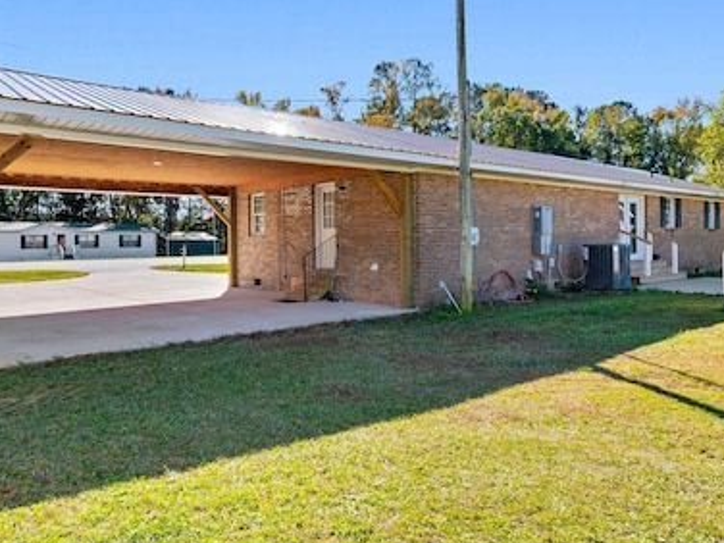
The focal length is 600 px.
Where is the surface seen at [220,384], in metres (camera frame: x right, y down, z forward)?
(-1.33, 1.04, 5.54)

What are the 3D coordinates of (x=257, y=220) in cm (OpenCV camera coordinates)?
(-269, -131, 1495)

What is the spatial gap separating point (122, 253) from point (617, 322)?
3680 centimetres

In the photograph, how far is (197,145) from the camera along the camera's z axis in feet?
25.6

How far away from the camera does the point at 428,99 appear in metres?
40.2

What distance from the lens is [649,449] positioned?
3920 mm

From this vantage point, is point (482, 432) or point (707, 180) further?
point (707, 180)

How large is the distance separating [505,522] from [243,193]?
13.3 m

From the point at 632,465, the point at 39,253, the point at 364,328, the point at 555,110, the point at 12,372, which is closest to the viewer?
the point at 632,465

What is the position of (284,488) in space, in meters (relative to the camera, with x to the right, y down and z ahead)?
(-0.43, 1.17, 3.27)

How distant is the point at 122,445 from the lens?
3.93m

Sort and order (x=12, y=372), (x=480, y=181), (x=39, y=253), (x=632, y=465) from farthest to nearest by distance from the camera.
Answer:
(x=39, y=253) → (x=480, y=181) → (x=12, y=372) → (x=632, y=465)

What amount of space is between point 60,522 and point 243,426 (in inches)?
62.8

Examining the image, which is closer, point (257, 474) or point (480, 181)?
point (257, 474)

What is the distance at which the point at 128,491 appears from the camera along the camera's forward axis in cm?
322

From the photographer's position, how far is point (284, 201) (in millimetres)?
13590

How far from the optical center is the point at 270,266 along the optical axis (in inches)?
558

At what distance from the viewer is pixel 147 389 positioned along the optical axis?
5.32 m

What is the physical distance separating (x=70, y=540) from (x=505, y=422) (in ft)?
9.58

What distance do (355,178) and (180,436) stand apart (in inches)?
311

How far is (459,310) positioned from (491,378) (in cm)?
438

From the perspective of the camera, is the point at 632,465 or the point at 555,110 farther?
the point at 555,110

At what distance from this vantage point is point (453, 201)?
11.2 metres
